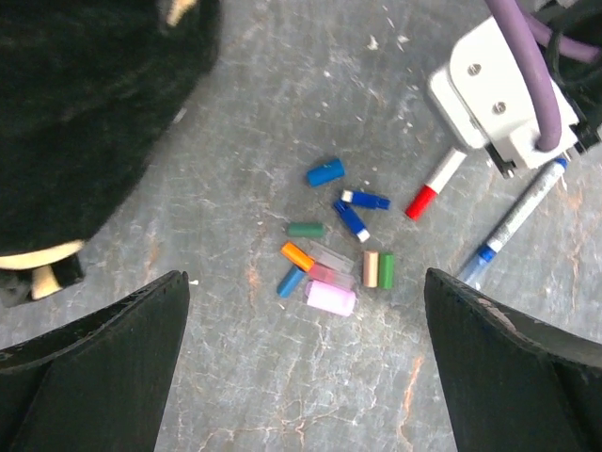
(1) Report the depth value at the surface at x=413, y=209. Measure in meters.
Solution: Maybe 0.345 m.
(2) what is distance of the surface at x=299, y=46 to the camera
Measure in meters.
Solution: That's 0.355 m.
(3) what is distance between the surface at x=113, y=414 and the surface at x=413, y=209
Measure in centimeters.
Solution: Just about 29.4 cm.
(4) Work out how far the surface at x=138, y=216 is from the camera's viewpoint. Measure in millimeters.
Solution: It's 388 mm away.
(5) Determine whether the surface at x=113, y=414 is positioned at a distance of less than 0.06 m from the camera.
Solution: no
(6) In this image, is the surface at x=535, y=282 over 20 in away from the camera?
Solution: no
